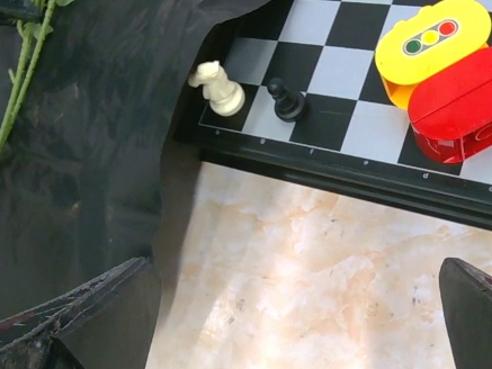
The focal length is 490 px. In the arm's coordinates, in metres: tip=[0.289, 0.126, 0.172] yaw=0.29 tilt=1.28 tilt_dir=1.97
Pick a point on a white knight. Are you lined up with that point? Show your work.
White knight: at (220, 86)
Where the gripper would land if lowered vertically: (389, 333)
Offset right in the image ≈ -0.087 m
Offset up in the image ≈ 0.148 m
Image right, in the arm's axes = (cos(yaw), sin(yaw)) = (cos(0.29), sin(0.29)) = (0.958, 0.286)
Image up, in the arm's axes = (-sin(yaw), cos(yaw)) = (-0.286, 0.958)
Move = offset right × image right + offset up × image up = -0.087 × (0.958, 0.286) + 0.148 × (-0.286, 0.958) = (-0.126, 0.117) m
New position = tip + move = (0.289, 0.126) + (-0.126, 0.117) = (0.163, 0.243) m
Length of the move = √((-0.126)² + 0.117²) = 0.172 m
Lined up (within 0.02 m)? 0.172 ≥ 0.02, so no
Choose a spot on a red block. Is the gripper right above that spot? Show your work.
Red block: at (473, 102)
Where the gripper would land if lowered vertically: (389, 333)
Offset right in the image ≈ 0.061 m
Offset up in the image ≈ 0.101 m
Image right, in the arm's axes = (cos(yaw), sin(yaw)) = (cos(0.29), sin(0.29)) = (0.958, 0.286)
Image up, in the arm's axes = (-sin(yaw), cos(yaw)) = (-0.286, 0.958)
Move = offset right × image right + offset up × image up = 0.061 × (0.958, 0.286) + 0.101 × (-0.286, 0.958) = (0.030, 0.114) m
New position = tip + move = (0.289, 0.126) + (0.030, 0.114) = (0.319, 0.240) m
Length of the move = √(0.030² + 0.114²) = 0.118 m
Lined up (within 0.02 m)? 0.118 ≥ 0.02, so no
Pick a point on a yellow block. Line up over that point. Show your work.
Yellow block: at (434, 35)
Where the gripper would land if lowered vertically: (389, 333)
Offset right in the image ≈ 0.047 m
Offset up in the image ≈ 0.145 m
Image right, in the arm's axes = (cos(yaw), sin(yaw)) = (cos(0.29), sin(0.29)) = (0.958, 0.286)
Image up, in the arm's axes = (-sin(yaw), cos(yaw)) = (-0.286, 0.958)
Move = offset right × image right + offset up × image up = 0.047 × (0.958, 0.286) + 0.145 × (-0.286, 0.958) = (0.004, 0.152) m
New position = tip + move = (0.289, 0.126) + (0.004, 0.152) = (0.293, 0.278) m
Length of the move = √(0.004² + 0.152²) = 0.152 m
Lined up to begin with (within 0.02 m)? 0.152 ≥ 0.02, so no
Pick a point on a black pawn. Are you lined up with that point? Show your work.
Black pawn: at (286, 99)
Where the gripper would land if lowered vertically: (389, 333)
Offset right in the image ≈ -0.046 m
Offset up in the image ≈ 0.137 m
Image right, in the arm's axes = (cos(yaw), sin(yaw)) = (cos(0.29), sin(0.29)) = (0.958, 0.286)
Image up, in the arm's axes = (-sin(yaw), cos(yaw)) = (-0.286, 0.958)
Move = offset right × image right + offset up × image up = -0.046 × (0.958, 0.286) + 0.137 × (-0.286, 0.958) = (-0.083, 0.118) m
New position = tip + move = (0.289, 0.126) + (-0.083, 0.118) = (0.206, 0.244) m
Length of the move = √((-0.083)² + 0.118²) = 0.144 m
Lined up (within 0.02 m)? 0.144 ≥ 0.02, so no
